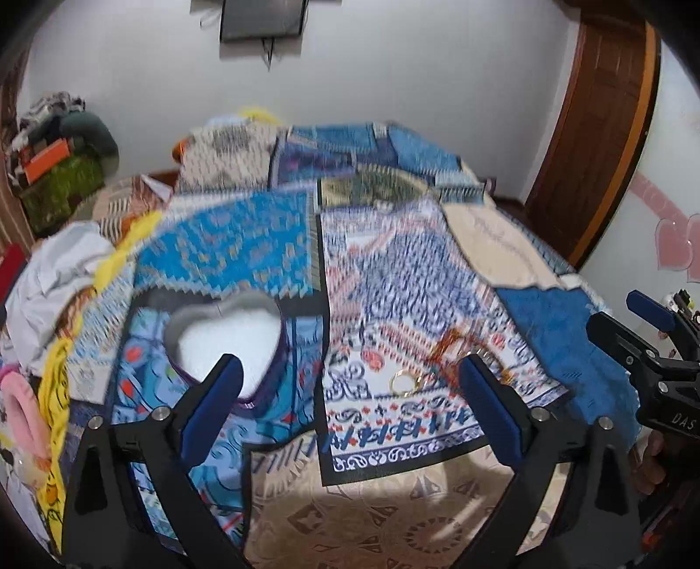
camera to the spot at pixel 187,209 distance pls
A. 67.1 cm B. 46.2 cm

B. 46.2 cm

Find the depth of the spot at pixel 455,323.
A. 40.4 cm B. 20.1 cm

B. 20.1 cm

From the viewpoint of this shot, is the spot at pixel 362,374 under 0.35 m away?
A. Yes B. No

A. Yes

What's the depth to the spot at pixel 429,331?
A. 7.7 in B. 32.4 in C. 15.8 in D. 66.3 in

A. 7.7 in

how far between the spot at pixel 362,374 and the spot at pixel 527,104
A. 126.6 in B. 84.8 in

B. 84.8 in

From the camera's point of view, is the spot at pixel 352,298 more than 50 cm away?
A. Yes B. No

B. No

